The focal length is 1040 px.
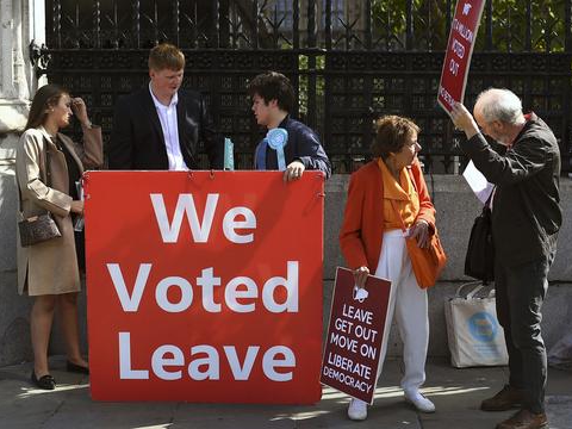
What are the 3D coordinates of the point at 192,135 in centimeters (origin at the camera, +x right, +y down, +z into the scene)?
(-60, -50, 666)

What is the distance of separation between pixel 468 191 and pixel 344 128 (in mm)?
1003

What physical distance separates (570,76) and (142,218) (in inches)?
133

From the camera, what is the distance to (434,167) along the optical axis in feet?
26.0

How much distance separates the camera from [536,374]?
18.1 feet

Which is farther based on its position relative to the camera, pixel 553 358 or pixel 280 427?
pixel 553 358

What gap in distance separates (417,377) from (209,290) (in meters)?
1.30

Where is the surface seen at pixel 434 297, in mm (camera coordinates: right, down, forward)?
(1034, 577, 7259)

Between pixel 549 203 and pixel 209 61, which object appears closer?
pixel 549 203

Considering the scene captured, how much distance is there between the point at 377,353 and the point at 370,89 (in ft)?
7.82

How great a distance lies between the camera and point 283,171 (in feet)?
19.5

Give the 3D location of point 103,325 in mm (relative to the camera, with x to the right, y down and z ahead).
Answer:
(-1060, 646, 6067)

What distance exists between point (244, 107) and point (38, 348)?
87.8 inches

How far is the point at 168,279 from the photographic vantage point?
6.02 m

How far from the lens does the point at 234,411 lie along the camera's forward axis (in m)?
6.03

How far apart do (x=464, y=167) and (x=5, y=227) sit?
130 inches

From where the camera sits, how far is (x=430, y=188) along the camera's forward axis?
722 centimetres

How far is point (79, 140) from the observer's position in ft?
25.0

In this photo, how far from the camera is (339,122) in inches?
296

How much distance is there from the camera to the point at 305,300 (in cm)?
600

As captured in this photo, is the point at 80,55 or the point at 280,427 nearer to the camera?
the point at 280,427
